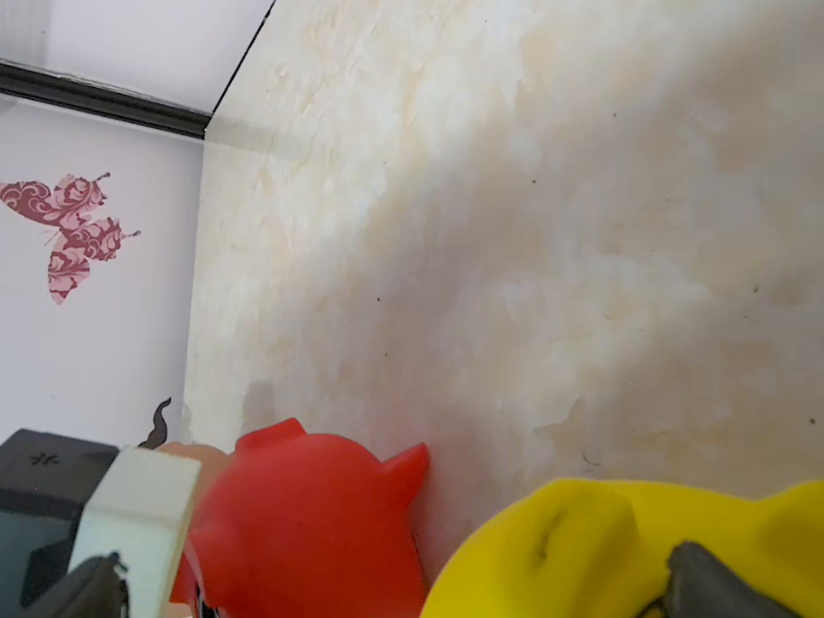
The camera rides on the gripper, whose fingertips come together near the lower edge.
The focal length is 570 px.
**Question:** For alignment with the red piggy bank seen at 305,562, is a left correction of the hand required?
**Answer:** Yes

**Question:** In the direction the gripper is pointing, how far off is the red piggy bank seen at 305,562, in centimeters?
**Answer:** 8.5

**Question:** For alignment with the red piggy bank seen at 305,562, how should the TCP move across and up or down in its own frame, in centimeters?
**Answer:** left by 3.5 and down by 10.8

